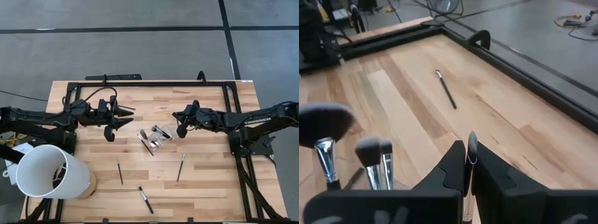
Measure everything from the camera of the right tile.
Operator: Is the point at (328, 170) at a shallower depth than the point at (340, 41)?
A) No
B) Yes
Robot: B
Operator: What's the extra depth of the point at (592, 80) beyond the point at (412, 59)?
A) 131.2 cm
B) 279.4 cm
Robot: A
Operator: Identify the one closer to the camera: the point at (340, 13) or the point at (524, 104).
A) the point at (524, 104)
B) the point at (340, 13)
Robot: A
